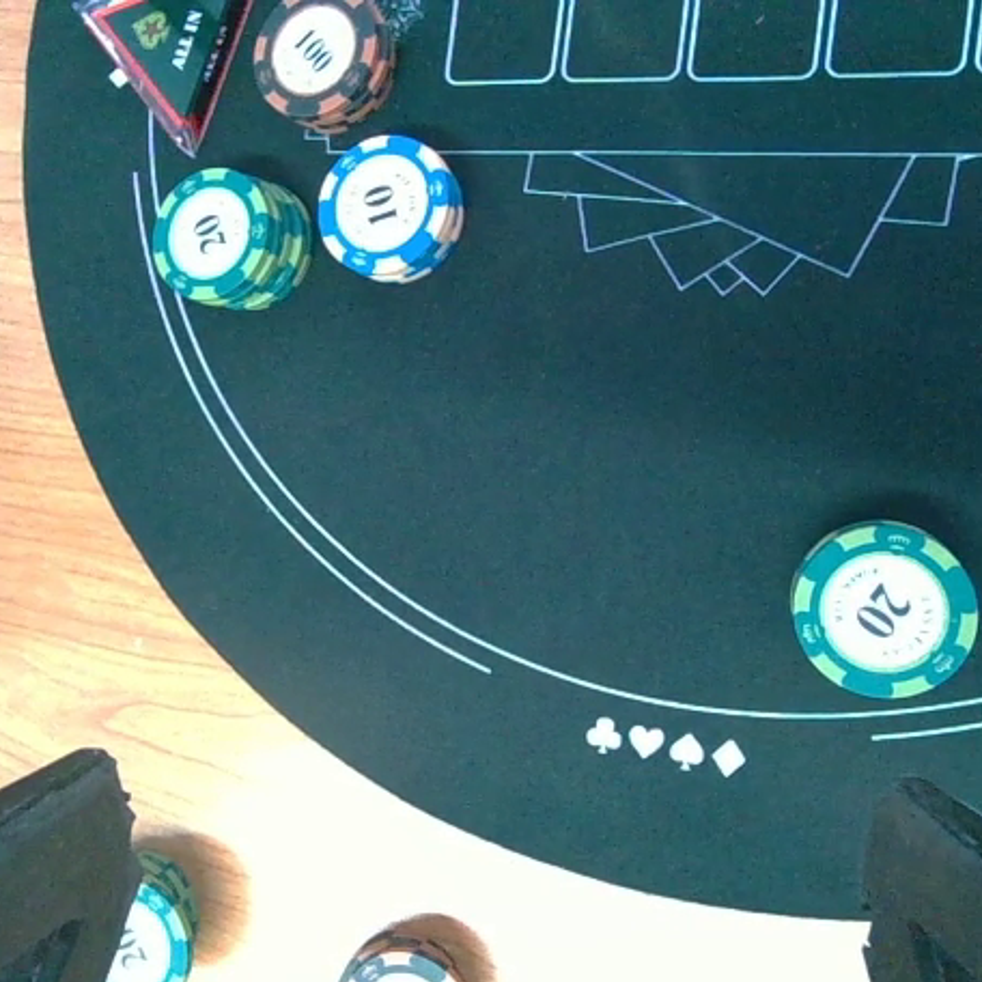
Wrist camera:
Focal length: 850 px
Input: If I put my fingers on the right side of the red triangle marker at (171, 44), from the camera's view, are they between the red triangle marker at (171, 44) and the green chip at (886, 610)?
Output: yes
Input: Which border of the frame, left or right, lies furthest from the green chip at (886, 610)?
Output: left
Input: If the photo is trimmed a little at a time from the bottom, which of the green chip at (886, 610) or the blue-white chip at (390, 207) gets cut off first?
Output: the green chip
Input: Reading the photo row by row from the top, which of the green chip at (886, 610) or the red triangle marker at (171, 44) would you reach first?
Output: the red triangle marker
